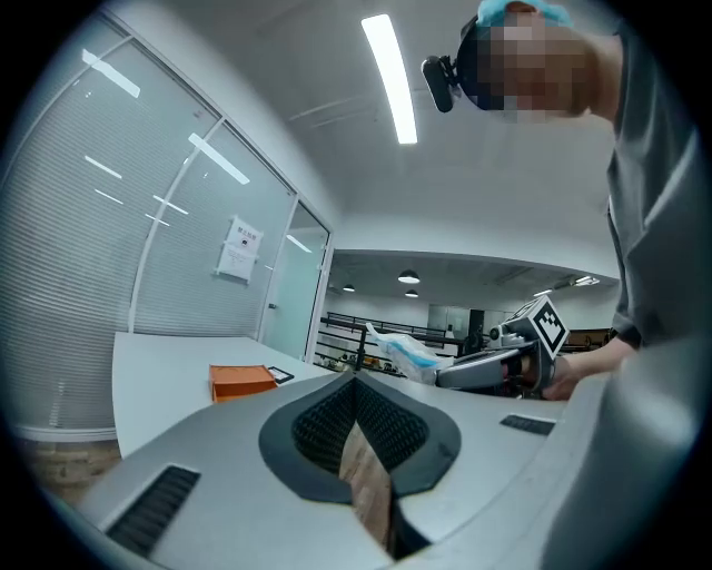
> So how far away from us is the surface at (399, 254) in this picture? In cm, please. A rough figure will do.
251 centimetres
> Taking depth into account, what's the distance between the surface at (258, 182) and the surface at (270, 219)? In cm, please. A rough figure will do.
39 centimetres
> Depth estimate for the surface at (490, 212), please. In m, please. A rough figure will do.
2.11 metres
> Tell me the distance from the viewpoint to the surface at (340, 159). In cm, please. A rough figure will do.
253 centimetres
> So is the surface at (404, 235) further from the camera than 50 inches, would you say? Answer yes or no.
yes
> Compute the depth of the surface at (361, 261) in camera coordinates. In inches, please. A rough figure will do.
227 inches
